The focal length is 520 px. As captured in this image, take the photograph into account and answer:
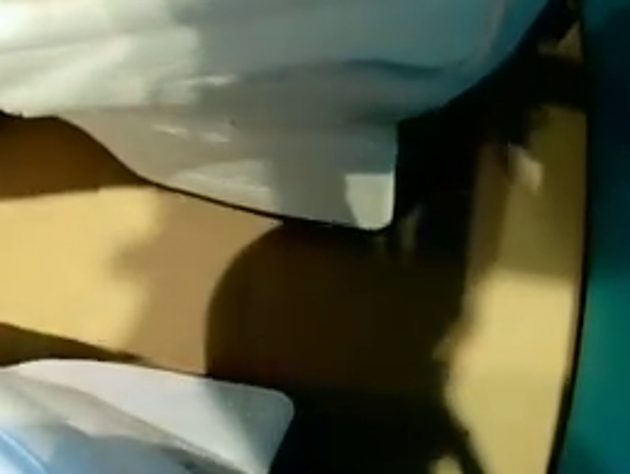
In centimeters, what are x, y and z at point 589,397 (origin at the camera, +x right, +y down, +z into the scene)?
(7.8, 4.1, 12.5)

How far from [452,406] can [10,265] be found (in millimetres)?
137

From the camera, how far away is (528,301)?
0.462ft

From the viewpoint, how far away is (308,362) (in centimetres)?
13.6

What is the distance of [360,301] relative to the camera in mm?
139

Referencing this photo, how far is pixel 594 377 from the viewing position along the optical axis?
125 mm

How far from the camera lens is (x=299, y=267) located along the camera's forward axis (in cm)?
14.0

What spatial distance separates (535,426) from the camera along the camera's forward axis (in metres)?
0.134

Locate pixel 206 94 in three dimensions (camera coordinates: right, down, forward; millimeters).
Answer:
(-18, -25, 87)

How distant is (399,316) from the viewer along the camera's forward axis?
0.455ft

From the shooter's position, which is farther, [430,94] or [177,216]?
[177,216]

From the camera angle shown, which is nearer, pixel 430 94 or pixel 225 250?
pixel 430 94

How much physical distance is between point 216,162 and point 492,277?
0.081 metres

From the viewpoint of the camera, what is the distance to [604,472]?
10.8 centimetres

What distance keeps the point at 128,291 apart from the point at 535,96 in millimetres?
138

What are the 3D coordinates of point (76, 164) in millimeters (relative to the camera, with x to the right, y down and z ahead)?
(-70, -25, 144)

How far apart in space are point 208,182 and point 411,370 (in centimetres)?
7.4

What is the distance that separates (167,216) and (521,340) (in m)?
0.107

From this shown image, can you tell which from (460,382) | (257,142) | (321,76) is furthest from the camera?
(460,382)

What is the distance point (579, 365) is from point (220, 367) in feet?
0.341

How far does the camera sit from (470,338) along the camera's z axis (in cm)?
13.8

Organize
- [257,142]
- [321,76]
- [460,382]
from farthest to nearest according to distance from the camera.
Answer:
[460,382] > [257,142] > [321,76]
